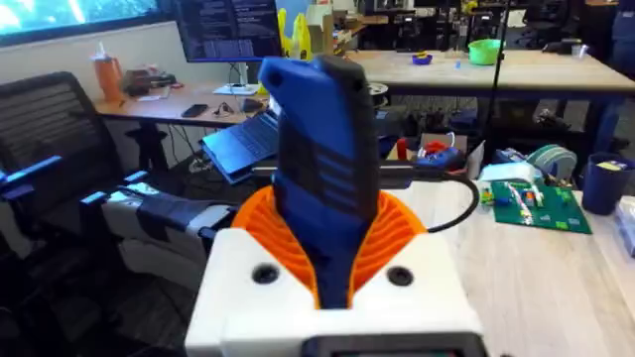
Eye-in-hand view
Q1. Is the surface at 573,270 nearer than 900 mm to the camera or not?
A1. yes

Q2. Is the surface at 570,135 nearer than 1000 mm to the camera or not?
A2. no

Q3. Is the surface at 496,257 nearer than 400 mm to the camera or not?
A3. no

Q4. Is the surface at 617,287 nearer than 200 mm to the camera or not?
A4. no

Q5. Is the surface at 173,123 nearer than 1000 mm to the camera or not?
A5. no

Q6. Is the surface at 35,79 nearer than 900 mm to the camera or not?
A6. no

